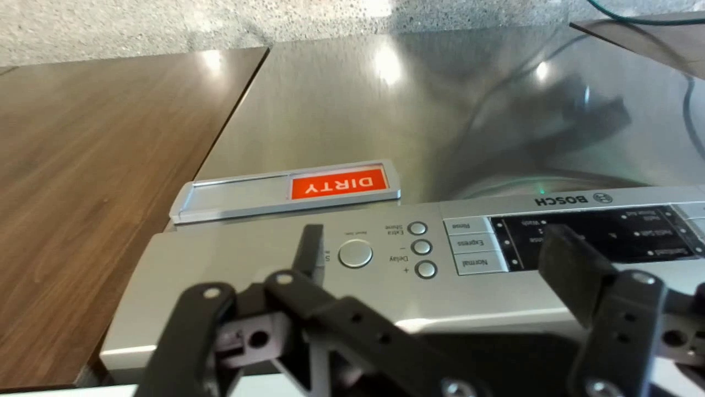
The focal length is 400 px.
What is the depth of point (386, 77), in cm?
56.2
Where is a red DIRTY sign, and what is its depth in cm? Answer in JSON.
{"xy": [339, 183], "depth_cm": 32.5}
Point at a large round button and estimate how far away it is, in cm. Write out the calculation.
Position in the image: (355, 254)
Endpoints: (338, 253), (372, 253)
Apparent size = 372 - 338 = 34 px
Physical size ~ 2.1 cm
Distance from the camera = focal length * physical size / apparent size = 400 * 2.1 / 34 = 24.7 cm
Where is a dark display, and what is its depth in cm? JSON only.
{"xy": [633, 234], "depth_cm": 24.7}
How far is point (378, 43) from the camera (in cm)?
76.1
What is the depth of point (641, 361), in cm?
7.6
